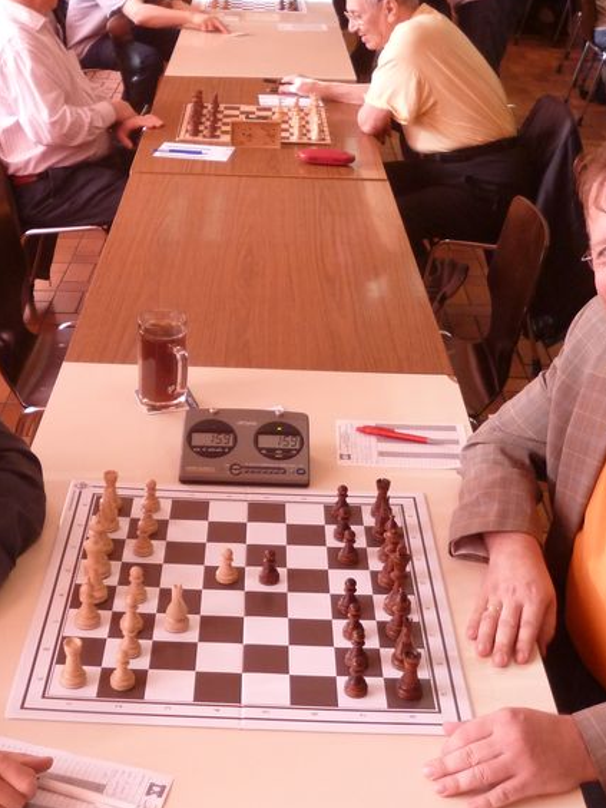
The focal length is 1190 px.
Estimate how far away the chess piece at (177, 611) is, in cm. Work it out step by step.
Endpoints: (177, 583), (177, 633)
Actual size ≈ 6.3 cm
Size in pixels = 633 - 583 = 50 px
Depth = focal length × actual size / size in pixels = 1190 × 6.3 / 50 = 149.9 cm
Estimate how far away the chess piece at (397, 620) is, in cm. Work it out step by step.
Endpoints: (399, 592), (395, 644)
Actual size ≈ 6.4 cm
Size in pixels = √((399 - 395)² + (644 - 592)²) = 52 px
Depth = focal length × actual size / size in pixels = 1190 × 6.4 / 52 = 146.5 cm
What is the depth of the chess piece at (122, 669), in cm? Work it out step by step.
Endpoints: (126, 647), (112, 689)
Actual size ≈ 5.2 cm
Size in pixels = √((126 - 112)² + (689 - 647)²) = 44 px
Depth = focal length × actual size / size in pixels = 1190 × 5.2 / 44 = 140.6 cm
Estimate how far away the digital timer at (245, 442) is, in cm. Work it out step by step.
Endpoints: (182, 445), (309, 449)
Actual size ≈ 19.6 cm
Size in pixels = √((309 - 182)² + (449 - 445)²) = 127 px
Depth = focal length × actual size / size in pixels = 1190 × 19.6 / 127 = 183.7 cm
